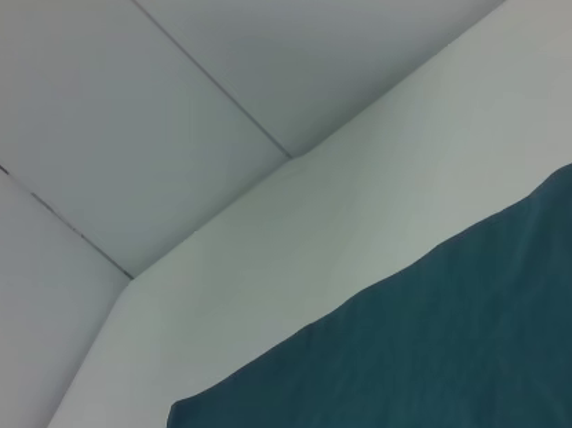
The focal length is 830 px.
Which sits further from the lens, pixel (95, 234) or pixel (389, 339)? pixel (95, 234)
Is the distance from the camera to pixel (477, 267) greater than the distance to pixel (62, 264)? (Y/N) N
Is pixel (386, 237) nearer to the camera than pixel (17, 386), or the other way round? pixel (386, 237)
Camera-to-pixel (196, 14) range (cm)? 102.4
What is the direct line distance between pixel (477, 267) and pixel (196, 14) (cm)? 57.3
